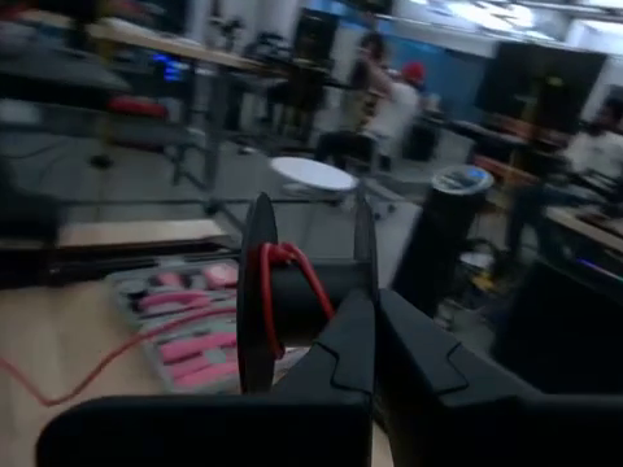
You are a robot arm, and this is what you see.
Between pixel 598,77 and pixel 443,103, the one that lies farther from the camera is pixel 443,103.
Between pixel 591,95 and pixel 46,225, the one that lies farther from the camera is pixel 591,95.
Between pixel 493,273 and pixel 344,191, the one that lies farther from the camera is pixel 493,273.
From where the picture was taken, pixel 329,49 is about 4.00 meters away.
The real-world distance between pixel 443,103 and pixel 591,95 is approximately 2.98 meters.
